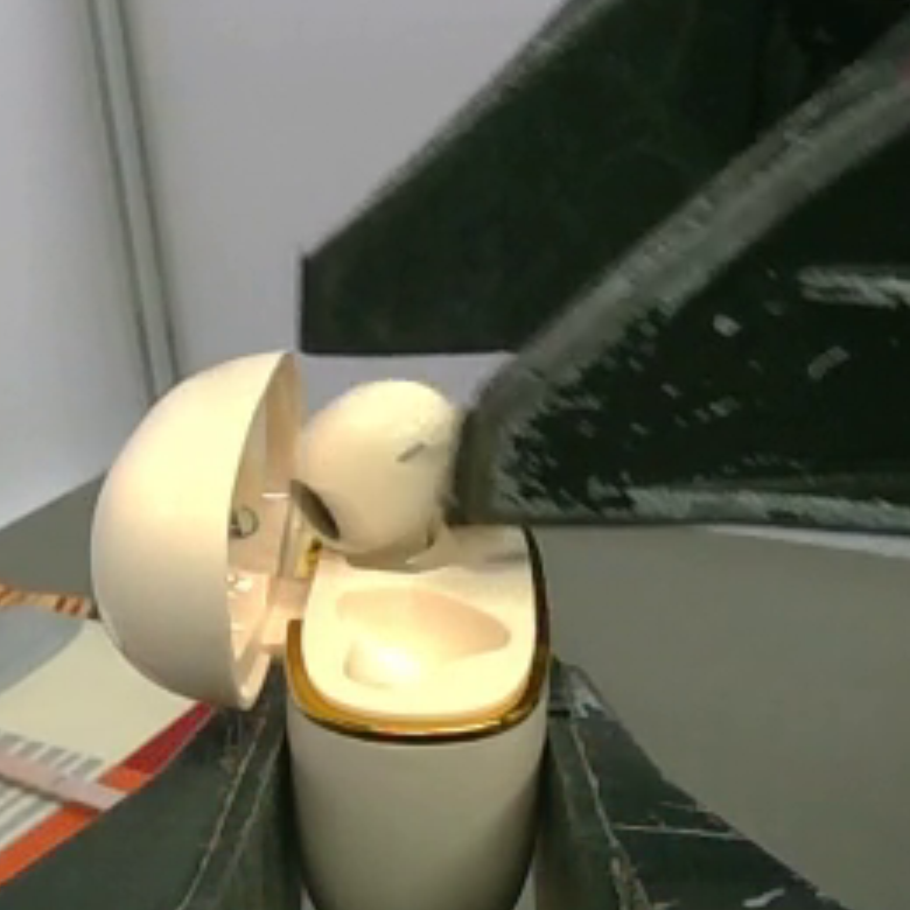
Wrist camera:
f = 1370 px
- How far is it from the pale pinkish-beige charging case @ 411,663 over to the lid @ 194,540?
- 2 cm
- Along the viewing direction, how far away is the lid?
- 11 cm
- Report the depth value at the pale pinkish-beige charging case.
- 12 cm
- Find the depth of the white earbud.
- 13 cm
